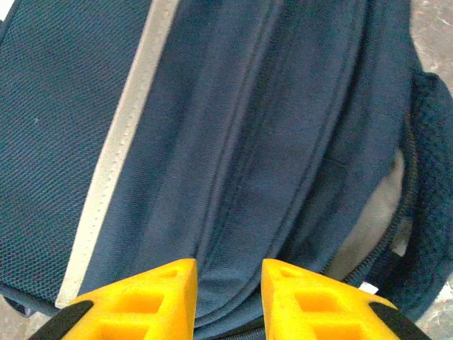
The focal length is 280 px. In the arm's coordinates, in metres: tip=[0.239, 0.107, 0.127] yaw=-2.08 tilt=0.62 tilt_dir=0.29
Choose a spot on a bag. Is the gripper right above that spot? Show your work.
Bag: pixel (230, 154)
Where the gripper would land: (264, 244)
Gap right in the picture ≈ -0.007 m
Gap up in the picture ≈ 0.040 m
Picture right, in the arm's axes = (cos(yaw), sin(yaw)) = (cos(-2.08), sin(-2.08)) = (-0.487, -0.873)
Picture up, in the arm's axes = (-sin(yaw), cos(yaw)) = (0.873, -0.487)
Move = gap right × picture right + gap up × picture up = -0.007 × (-0.487, -0.873) + 0.040 × (0.873, -0.487) = (0.038, -0.013) m
New position = tip + move = (0.239, 0.107) + (0.038, -0.013) = (0.277, 0.094) m
Length of the move = √(0.038² + (-0.013)²) = 0.040 m
Lined up (within 0.02 m)? 0.040 ≥ 0.02, so no
